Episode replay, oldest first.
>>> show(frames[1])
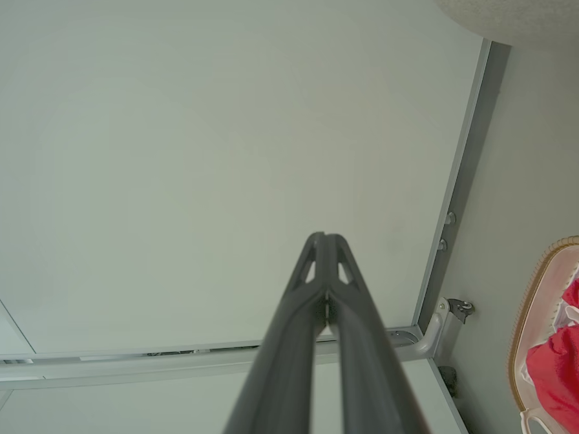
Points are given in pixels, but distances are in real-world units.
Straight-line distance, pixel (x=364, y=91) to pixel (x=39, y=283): 926mm.
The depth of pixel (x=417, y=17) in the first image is 567mm.
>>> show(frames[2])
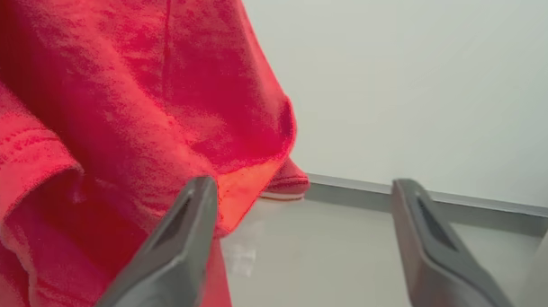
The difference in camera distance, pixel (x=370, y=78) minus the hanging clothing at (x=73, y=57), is 565mm.
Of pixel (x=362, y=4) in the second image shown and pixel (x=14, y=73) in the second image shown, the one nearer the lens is pixel (x=14, y=73) in the second image shown.
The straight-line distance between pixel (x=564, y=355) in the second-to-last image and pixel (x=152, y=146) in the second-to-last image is 753mm.
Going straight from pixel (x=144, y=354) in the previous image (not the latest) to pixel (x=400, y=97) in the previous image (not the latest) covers 1015mm.
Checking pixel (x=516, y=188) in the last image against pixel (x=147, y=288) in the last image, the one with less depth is pixel (x=147, y=288) in the last image.
